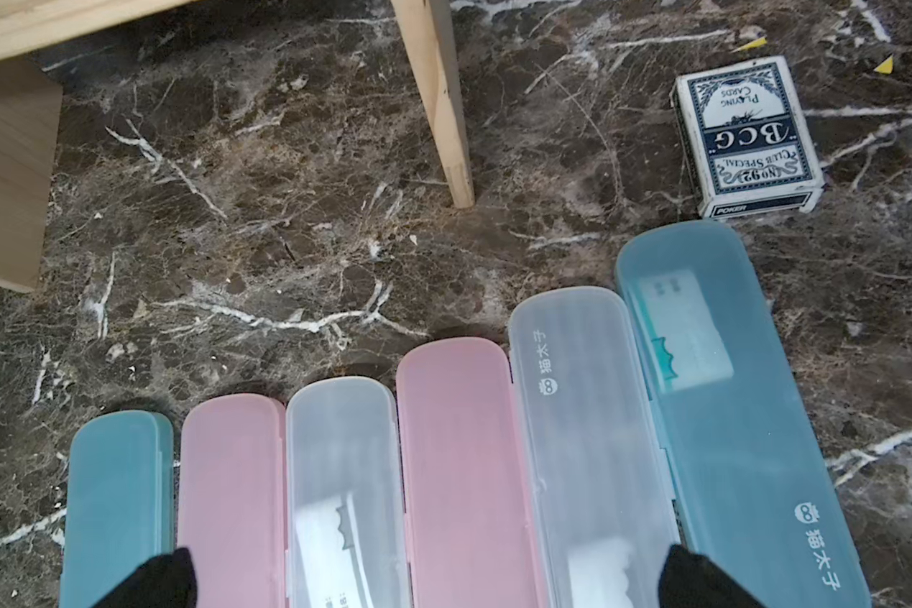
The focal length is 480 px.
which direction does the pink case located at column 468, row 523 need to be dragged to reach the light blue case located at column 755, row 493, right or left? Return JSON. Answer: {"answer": "right"}
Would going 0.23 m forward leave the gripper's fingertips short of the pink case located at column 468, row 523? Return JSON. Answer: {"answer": false}
